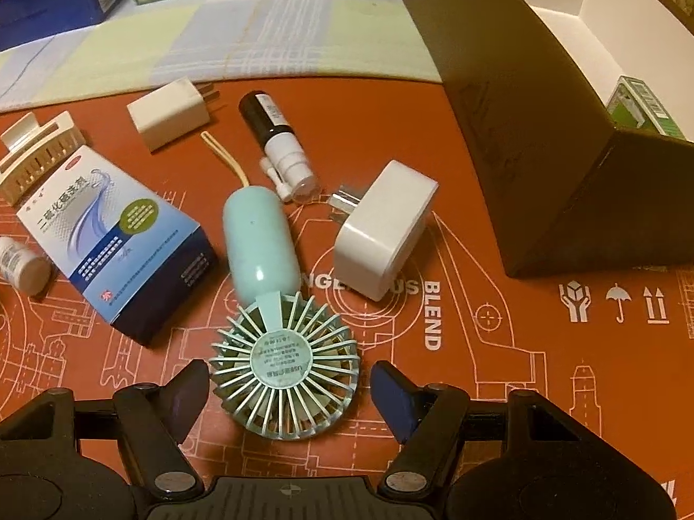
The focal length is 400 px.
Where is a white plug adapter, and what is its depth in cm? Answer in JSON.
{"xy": [380, 231], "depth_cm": 16.1}
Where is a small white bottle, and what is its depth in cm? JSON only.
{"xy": [20, 264], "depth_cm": 20.0}
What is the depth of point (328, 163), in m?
0.24
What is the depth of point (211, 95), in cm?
26.7
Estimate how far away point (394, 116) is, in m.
0.26
